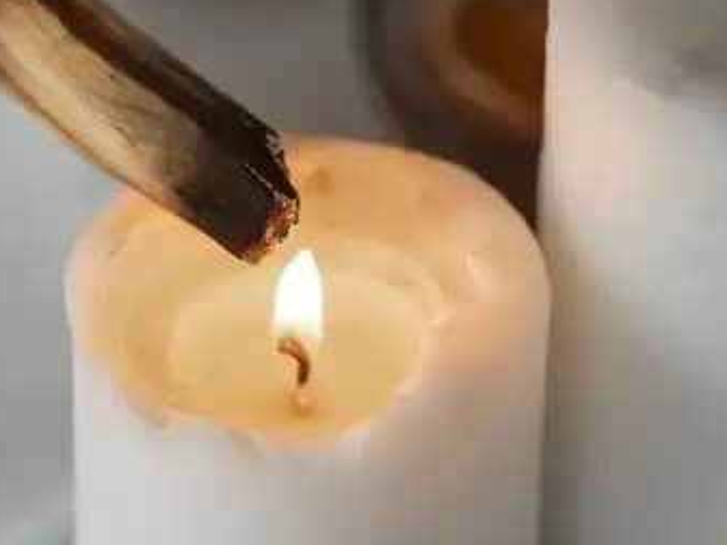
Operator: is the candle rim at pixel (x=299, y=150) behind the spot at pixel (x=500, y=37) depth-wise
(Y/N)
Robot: N.
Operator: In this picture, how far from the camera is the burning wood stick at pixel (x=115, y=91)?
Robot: Estimated at 0.460 metres.
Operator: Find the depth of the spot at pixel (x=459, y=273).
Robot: The depth is 0.478 metres.
